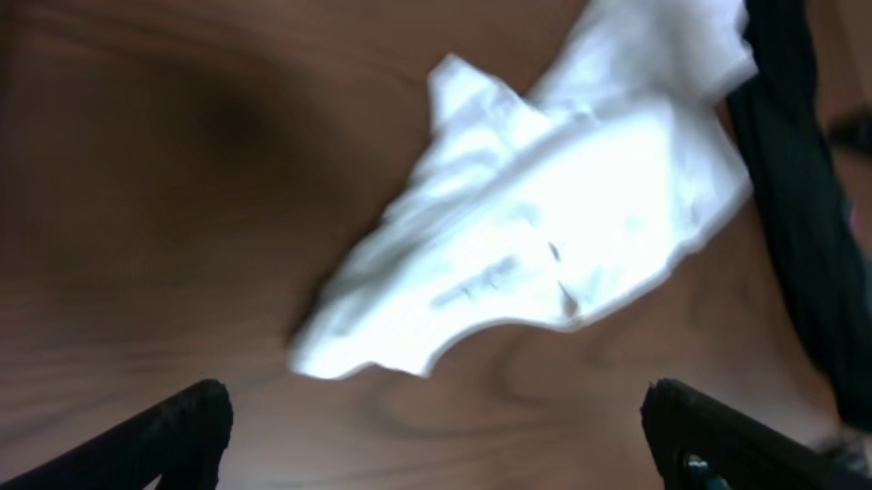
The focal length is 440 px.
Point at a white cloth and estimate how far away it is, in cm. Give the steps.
Pixel: (579, 183)
Edges: (470, 65), (571, 328)
Size in the image = √((571 - 470)² + (328 - 65)²) = 282 px
True size ≈ 22.6 cm
Distance from the camera = focal length · true size / size in the image = 440 · 22.6 / 282 = 35.3 cm
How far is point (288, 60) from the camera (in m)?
0.29
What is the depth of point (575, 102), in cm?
40.2
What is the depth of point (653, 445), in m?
0.09
